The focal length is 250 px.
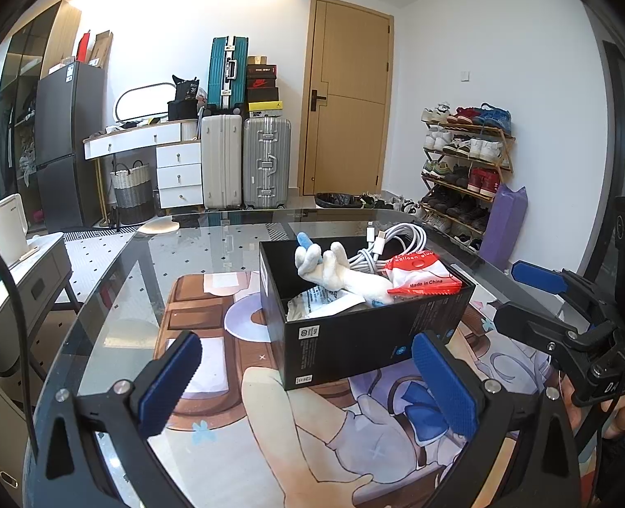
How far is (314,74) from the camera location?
1.879 metres

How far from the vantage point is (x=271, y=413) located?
15.2 centimetres

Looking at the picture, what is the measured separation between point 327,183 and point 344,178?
18.4 centimetres

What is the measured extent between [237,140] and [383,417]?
1776 mm

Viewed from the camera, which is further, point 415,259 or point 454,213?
point 454,213

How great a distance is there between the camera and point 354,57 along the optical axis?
186.6cm

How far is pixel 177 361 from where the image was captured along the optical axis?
75 mm

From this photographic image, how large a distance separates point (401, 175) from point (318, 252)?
2360 millimetres

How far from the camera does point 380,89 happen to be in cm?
208.7

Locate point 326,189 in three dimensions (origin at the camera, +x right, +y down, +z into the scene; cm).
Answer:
(14.4, -64.3, 246.2)

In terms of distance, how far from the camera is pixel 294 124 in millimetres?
2068

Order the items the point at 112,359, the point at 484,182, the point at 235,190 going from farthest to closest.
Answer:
the point at 235,190 > the point at 484,182 > the point at 112,359

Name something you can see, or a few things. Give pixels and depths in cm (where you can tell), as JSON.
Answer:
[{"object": "glass table", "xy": [211, 240]}, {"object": "printed mat", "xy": [309, 429], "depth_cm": 14.3}, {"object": "red-and-white packet", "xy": [422, 278], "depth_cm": 18.3}, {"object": "shoe rack", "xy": [466, 166], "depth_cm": 139.2}, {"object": "black box", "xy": [351, 338], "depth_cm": 16.3}, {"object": "coiled white cable", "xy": [396, 242]}]

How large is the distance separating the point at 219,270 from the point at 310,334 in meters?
0.231

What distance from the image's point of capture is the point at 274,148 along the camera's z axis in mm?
1672

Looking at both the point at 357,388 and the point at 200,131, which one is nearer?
the point at 357,388

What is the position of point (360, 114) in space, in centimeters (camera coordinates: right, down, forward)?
(47.5, -136.8, 217.4)

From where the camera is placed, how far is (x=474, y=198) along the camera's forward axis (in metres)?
1.468
